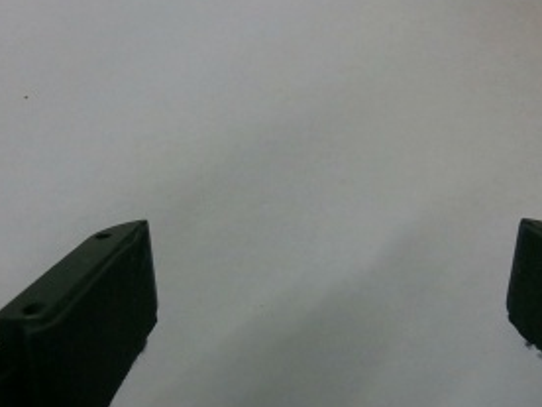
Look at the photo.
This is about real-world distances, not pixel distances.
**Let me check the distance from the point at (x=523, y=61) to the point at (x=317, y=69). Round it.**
9 centimeters

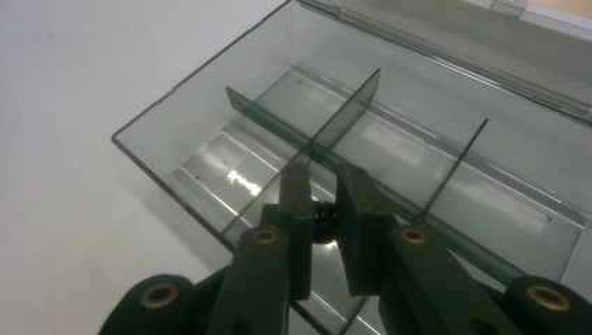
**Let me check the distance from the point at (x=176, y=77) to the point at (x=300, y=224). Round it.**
18 centimeters

